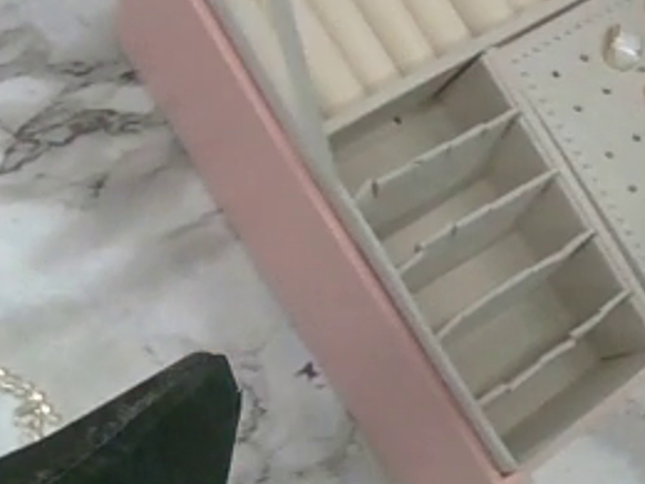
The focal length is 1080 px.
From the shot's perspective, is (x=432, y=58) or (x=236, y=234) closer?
(x=432, y=58)

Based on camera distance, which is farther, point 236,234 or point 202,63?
point 236,234

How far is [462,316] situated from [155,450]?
16.7 centimetres

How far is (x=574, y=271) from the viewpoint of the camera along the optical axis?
1.004 feet

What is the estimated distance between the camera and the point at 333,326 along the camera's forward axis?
12.43 inches

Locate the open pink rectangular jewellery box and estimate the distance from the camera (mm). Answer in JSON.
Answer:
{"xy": [261, 204], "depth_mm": 314}

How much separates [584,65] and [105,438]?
228mm

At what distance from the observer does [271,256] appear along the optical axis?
0.331 metres

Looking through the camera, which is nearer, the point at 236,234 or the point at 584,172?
the point at 584,172

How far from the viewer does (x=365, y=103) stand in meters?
0.285

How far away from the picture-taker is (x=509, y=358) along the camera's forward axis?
12.30 inches

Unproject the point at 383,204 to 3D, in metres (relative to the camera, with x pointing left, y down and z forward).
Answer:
(-0.017, -0.010, 0.294)

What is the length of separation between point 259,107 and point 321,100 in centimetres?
2.1

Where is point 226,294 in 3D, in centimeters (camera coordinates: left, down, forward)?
(2.8, 1.6, 34.5)

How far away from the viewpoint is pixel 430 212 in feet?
1.049

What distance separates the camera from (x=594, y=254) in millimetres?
298

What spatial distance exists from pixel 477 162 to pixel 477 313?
0.156ft

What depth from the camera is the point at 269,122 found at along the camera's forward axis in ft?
0.905
